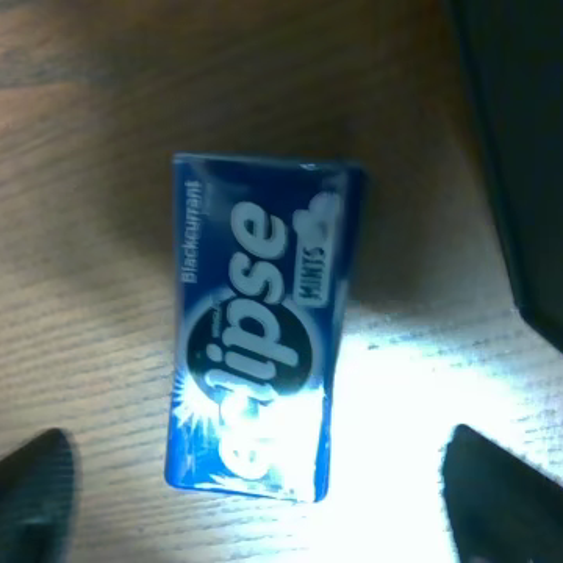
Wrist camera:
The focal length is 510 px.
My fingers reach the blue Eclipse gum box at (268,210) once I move 3 mm right, 42 mm up and 23 mm forward.
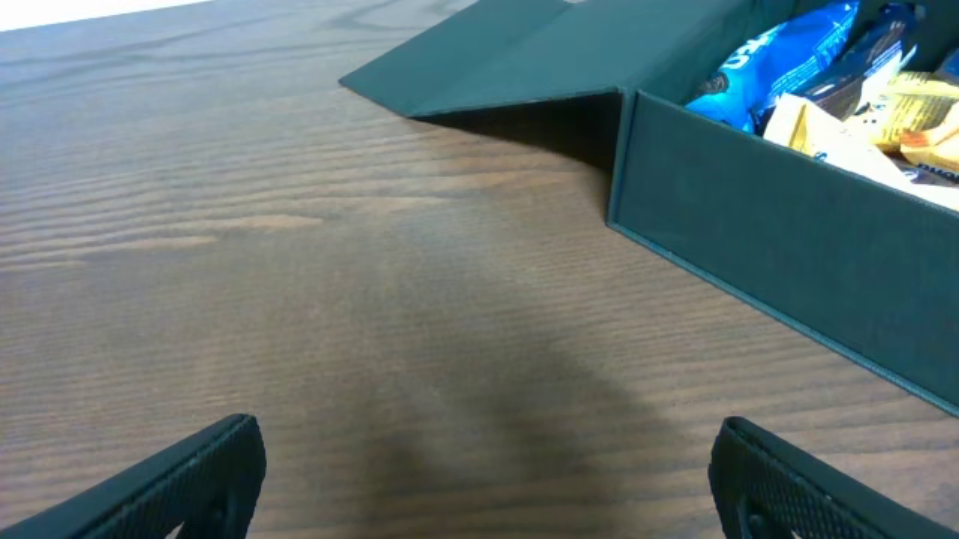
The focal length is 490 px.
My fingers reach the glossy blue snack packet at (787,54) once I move 168 mm right, 63 mm up and 221 mm forward.
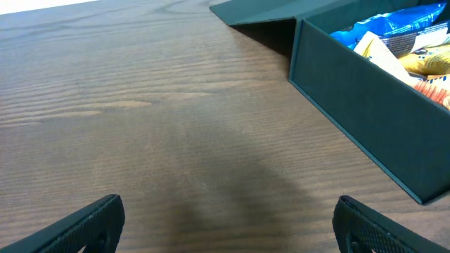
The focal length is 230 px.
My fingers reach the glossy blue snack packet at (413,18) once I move 227 mm right, 70 mm up and 235 mm forward.
